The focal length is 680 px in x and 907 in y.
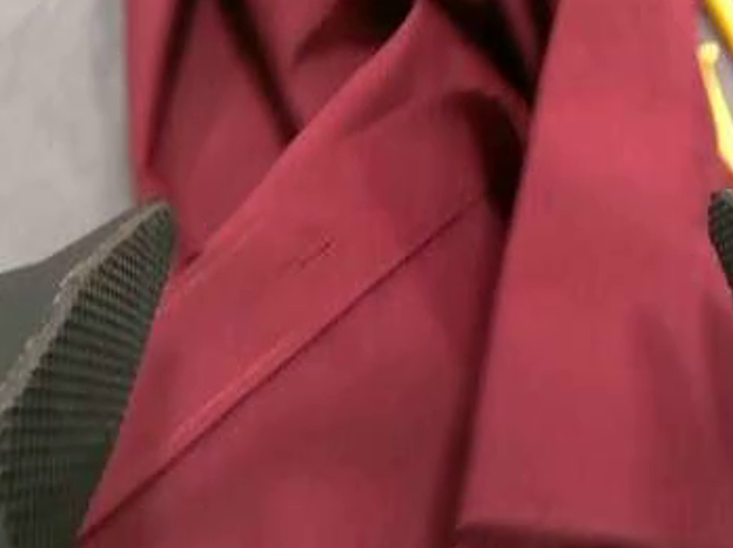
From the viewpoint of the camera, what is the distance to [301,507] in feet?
0.491

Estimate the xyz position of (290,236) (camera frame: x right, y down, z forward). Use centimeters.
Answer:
(-1.9, -0.7, 16.8)

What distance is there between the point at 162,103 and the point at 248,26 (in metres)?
0.036

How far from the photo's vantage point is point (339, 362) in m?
0.161

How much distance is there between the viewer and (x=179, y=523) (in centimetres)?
14.3

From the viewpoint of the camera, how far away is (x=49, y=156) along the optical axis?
17.5 cm

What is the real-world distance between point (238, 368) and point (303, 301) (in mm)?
19

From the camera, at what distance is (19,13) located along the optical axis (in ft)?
0.626

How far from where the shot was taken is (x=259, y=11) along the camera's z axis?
0.652ft

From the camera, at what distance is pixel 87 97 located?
18.5cm

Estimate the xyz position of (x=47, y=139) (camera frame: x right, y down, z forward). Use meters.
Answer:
(-0.083, -0.026, 0.177)

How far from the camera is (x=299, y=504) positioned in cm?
15.0

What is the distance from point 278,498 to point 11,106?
10.5cm

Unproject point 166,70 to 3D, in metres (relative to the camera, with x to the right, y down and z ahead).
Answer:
(-0.055, -0.042, 0.188)

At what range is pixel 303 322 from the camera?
0.162 meters
